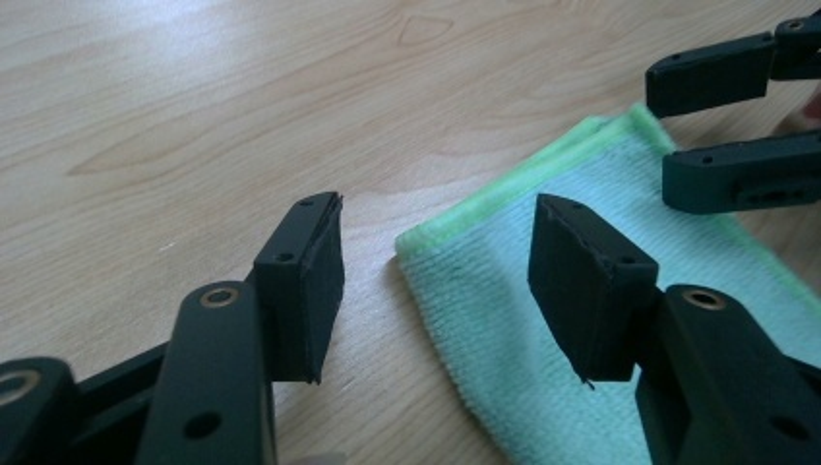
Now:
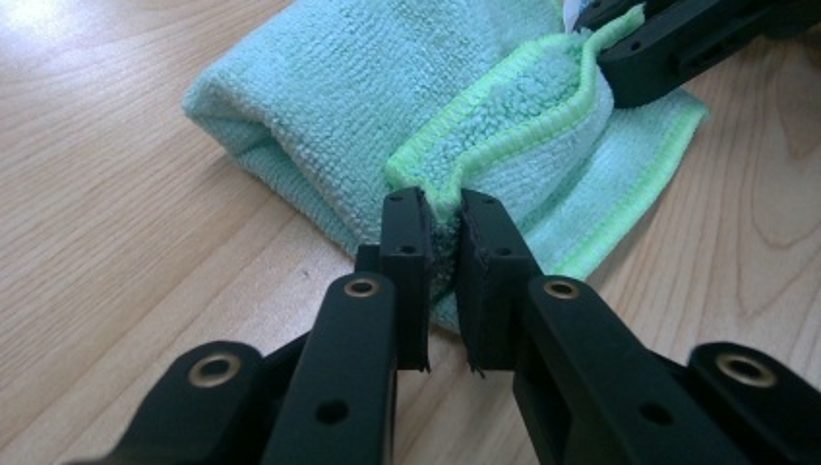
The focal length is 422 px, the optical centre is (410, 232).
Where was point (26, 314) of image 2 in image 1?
out of view
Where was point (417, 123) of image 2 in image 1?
hidden
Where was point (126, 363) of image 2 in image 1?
out of view
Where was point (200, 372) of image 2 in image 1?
on the gripper
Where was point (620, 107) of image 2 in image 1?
moved
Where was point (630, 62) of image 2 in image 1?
moved
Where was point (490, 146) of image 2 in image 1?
out of view
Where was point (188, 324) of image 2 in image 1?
out of view
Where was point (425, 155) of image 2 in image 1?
out of view
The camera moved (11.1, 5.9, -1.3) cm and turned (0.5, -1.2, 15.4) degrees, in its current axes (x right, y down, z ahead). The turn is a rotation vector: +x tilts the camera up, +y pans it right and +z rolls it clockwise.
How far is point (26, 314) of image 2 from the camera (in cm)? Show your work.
Same point in image 1: out of view, so can't triangulate
Estimated depth ≈ 10.8 cm
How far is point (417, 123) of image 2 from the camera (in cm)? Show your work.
Same point in image 1: hidden, so can't triangulate
Estimated depth ≈ 10.8 cm
